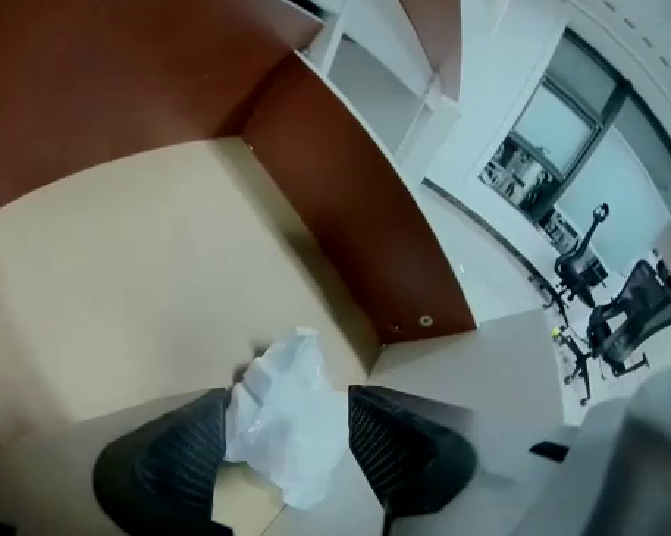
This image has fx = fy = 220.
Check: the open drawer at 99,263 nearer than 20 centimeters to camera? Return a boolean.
true
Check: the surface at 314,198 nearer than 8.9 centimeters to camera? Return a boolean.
false
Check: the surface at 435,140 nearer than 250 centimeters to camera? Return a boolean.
true
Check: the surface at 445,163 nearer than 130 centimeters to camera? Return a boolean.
false
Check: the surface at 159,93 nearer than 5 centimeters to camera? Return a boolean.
false
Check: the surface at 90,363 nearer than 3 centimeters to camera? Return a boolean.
false
